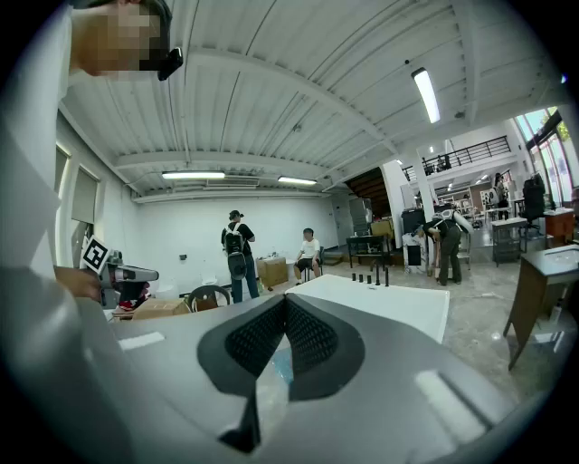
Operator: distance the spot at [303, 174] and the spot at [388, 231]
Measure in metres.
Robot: About 2.84 m
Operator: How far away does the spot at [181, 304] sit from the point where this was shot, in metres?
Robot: About 1.19 m
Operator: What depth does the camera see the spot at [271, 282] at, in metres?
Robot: About 3.27 m
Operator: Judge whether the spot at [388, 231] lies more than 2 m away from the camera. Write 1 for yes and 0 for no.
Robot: 1
